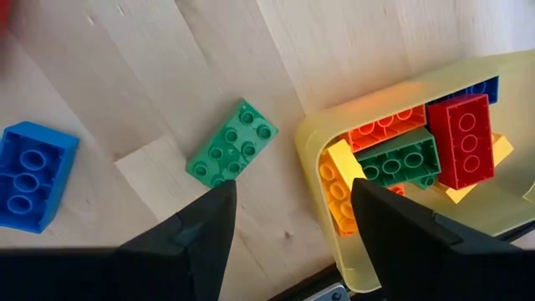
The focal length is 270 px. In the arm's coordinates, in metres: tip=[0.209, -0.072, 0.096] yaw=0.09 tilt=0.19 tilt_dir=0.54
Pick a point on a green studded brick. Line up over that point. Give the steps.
Green studded brick: at (232, 143)
Where the gripper would land: (260, 143)
Offset right in the picture ≈ -0.019 m
Offset up in the picture ≈ 0.002 m
Picture right, in the arm's axes = (cos(yaw), sin(yaw)) = (cos(0.09), sin(0.09)) = (0.996, 0.090)
Picture up, in the arm's axes = (-sin(yaw), cos(yaw)) = (-0.090, 0.996)
Move = offset right · picture right + offset up · picture up = -0.019 · (0.996, 0.090) + 0.002 · (-0.090, 0.996) = (-0.019, 0.000) m
New position = tip + move = (0.209, -0.072) + (-0.019, 0.000) = (0.190, -0.072) m
Distance to move = √((-0.019)² + 0.000²) = 0.019 m
Already lined up (within 0.02 m)? 0.019 < 0.02, so yes
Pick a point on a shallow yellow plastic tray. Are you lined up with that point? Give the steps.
Shallow yellow plastic tray: at (393, 125)
Where the gripper would land: (260, 143)
Offset right in the picture ≈ 0.106 m
Offset up in the picture ≈ 0.009 m
Picture right, in the arm's axes = (cos(yaw), sin(yaw)) = (cos(0.09), sin(0.09)) = (0.996, 0.090)
Picture up, in the arm's axes = (-sin(yaw), cos(yaw)) = (-0.090, 0.996)
Move = offset right · picture right + offset up · picture up = 0.106 · (0.996, 0.090) + 0.009 · (-0.090, 0.996) = (0.105, 0.019) m
New position = tip + move = (0.209, -0.072) + (0.105, 0.019) = (0.314, -0.053) m
Distance to move = √(0.105² + 0.019²) = 0.107 m
Lined up (within 0.02 m)? 0.107 ≥ 0.02, so no
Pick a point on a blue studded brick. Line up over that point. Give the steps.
Blue studded brick: at (31, 174)
Where the gripper would land: (260, 143)
Offset right in the picture ≈ -0.143 m
Offset up in the picture ≈ -0.012 m
Picture right, in the arm's axes = (cos(yaw), sin(yaw)) = (cos(0.09), sin(0.09)) = (0.996, 0.090)
Picture up, in the arm's axes = (-sin(yaw), cos(yaw)) = (-0.090, 0.996)
Move = offset right · picture right + offset up · picture up = -0.143 · (0.996, 0.090) + (-0.012) · (-0.090, 0.996) = (-0.141, -0.025) m
New position = tip + move = (0.209, -0.072) + (-0.141, -0.025) = (0.068, -0.097) m
Distance to move = √((-0.141)² + (-0.025)²) = 0.143 m
Already lined up (within 0.02 m)? 0.143 ≥ 0.02, so no
